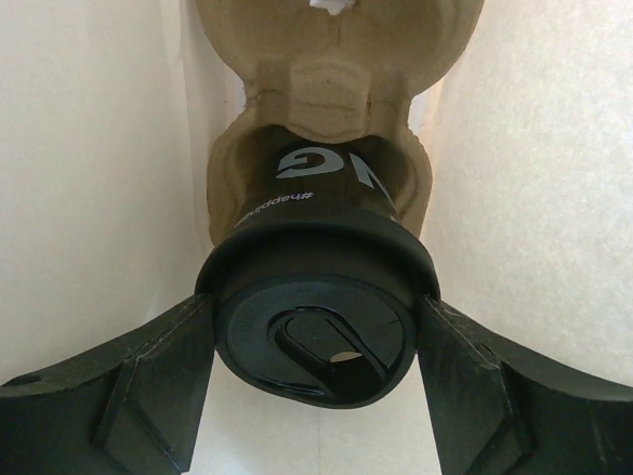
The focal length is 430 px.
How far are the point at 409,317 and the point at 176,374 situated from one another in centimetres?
6.9

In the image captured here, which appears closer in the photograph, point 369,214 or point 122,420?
point 122,420

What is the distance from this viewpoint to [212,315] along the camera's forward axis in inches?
5.61

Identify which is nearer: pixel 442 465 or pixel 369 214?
pixel 442 465

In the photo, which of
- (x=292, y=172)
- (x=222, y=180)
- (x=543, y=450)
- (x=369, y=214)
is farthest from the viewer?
(x=222, y=180)

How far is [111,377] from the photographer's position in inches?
3.05

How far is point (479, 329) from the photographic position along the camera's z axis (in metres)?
0.107

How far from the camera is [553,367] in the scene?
0.277 feet

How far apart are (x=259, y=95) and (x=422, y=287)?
0.324ft

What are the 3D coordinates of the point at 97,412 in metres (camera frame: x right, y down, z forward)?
(-0.037, 0.029, 0.071)

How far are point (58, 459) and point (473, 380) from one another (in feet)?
0.260

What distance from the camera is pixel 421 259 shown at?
0.457 ft

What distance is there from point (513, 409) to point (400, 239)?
7.0cm

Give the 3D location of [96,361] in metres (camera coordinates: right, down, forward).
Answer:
(-0.044, 0.025, 0.086)

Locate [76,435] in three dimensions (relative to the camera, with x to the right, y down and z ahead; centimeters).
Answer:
(-3.7, 3.0, 6.5)

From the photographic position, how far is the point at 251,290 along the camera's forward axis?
0.130m

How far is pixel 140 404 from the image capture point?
0.286ft

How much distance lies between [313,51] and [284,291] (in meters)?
0.092

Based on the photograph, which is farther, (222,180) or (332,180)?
(222,180)

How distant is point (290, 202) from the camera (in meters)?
0.148

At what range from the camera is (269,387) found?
0.149 metres

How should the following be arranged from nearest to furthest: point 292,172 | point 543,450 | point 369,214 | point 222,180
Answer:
point 543,450, point 369,214, point 292,172, point 222,180
